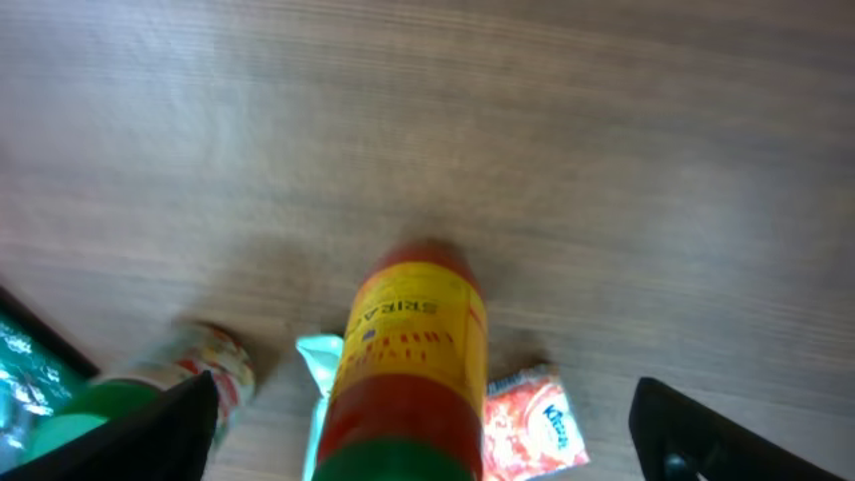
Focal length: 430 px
(1) How much reach is still needed along the approach axis to get level with the bottle at (406, 368) in mm? Just the number.
Solution: 26
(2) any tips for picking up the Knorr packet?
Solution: Pinch it lightly by a free edge, since it's a soft packet that can crumple.
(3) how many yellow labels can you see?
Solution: There's one yellow label.
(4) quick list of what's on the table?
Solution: sauce bottle, green-lidded container, a few packets
